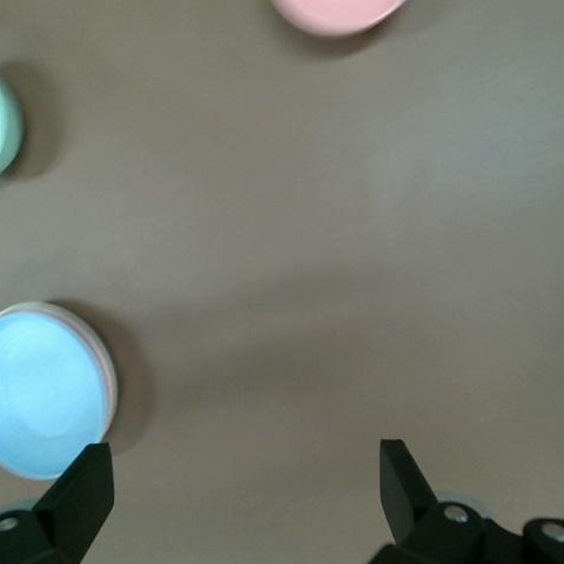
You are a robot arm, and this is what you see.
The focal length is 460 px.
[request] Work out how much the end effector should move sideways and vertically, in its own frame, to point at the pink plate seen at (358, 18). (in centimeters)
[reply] Move the gripper 8.9 cm to the right and 27.3 cm up.
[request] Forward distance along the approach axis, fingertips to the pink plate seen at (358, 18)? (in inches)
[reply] Something like 11.2 in.
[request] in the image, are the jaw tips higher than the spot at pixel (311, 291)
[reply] No.
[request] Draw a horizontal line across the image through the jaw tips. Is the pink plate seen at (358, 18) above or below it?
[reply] In the image, the pink plate seen at (358, 18) is above the jaw tips.
